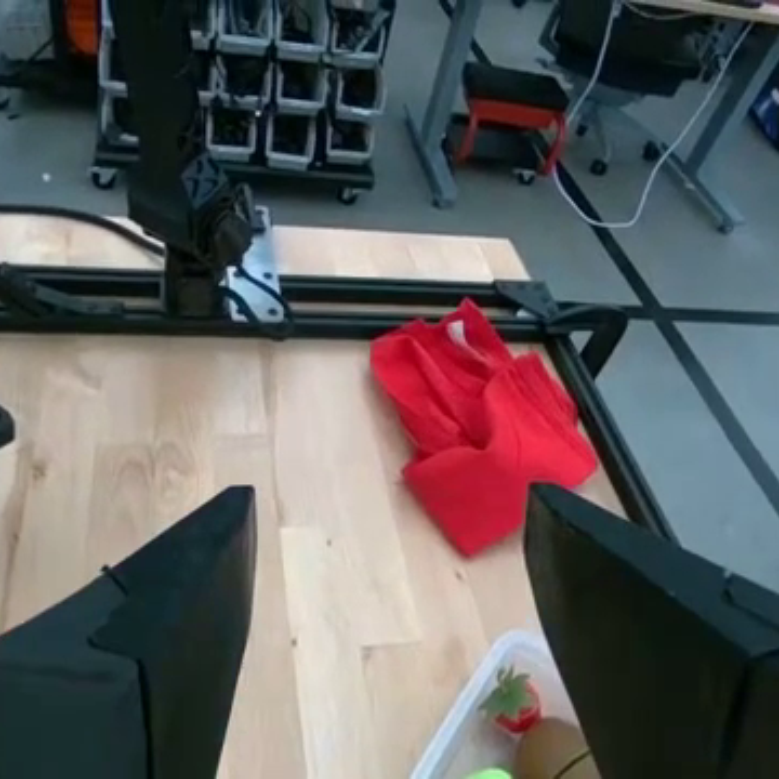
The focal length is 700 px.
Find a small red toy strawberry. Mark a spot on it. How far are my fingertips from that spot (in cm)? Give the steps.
Where the fingertips would meet: pixel (388, 513), depth ≈ 10.9 cm
Small red toy strawberry: pixel (513, 702), depth ≈ 44.5 cm
Forward = object depth - fingertip depth = 44.5 - 10.9 = 33.6 cm
Right of the fingertips ≈ 11.3 cm
Down from the fingertips ≈ 17.8 cm
Straight-line distance = √(forward² + right² + down²) = √(33.6² + 11.3² + 17.8²) = 39.7 cm
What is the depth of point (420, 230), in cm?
236.2
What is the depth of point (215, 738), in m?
0.082
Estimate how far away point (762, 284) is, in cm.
244.9
